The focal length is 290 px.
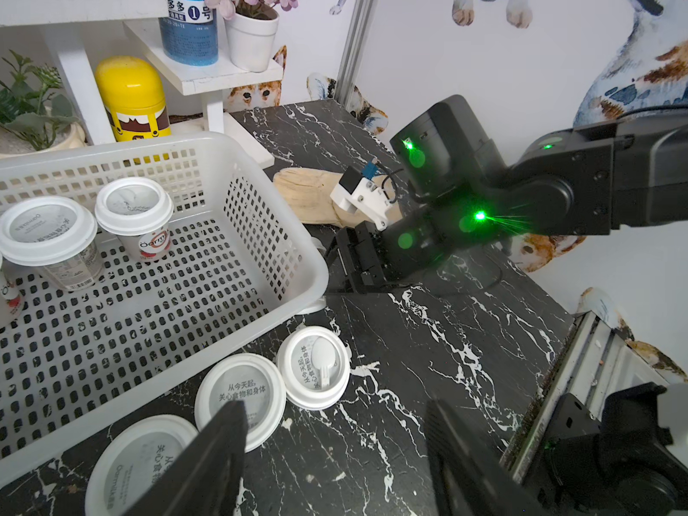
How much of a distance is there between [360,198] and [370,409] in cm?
23.0

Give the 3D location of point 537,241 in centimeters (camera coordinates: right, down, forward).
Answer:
(37.8, -3.2, 57.3)

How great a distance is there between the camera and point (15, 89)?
0.955 feet

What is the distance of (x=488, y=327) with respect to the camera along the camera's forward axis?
1.502 feet

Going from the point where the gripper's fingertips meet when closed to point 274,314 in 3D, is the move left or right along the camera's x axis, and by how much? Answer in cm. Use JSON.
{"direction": "left", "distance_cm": 6.0}

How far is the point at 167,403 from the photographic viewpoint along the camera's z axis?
0.282 meters

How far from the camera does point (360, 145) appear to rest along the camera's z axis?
2.148 ft

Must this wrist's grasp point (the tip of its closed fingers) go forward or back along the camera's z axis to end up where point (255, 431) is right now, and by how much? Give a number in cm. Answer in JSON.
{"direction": "forward", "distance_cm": 13.0}

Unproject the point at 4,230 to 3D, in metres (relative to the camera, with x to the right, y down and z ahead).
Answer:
(-0.299, -0.022, 0.245)

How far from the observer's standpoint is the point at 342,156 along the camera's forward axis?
24.01 inches

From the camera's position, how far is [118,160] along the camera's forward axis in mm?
306

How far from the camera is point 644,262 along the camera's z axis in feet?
1.544

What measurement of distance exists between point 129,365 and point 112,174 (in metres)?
0.192

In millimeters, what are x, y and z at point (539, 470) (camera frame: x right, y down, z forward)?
(228, 232, 346)

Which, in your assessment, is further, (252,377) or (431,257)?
(431,257)

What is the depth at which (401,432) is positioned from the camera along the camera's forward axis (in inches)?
13.12

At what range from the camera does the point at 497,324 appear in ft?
1.529

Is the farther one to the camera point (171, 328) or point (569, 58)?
point (569, 58)

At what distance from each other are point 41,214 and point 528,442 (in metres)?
0.587

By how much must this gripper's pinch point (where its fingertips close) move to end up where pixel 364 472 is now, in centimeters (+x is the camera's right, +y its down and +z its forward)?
(2.3, 15.7, 20.4)

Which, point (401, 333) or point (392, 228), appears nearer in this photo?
point (392, 228)

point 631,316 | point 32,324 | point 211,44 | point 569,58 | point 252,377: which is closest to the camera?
point 252,377

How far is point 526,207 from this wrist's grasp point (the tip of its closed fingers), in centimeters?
21.3

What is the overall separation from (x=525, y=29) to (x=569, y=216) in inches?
17.10

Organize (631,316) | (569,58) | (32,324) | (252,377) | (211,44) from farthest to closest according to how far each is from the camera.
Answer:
(631,316) > (569,58) > (211,44) > (32,324) > (252,377)

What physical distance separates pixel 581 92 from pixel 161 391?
651 millimetres

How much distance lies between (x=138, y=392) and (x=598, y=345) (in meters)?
0.651
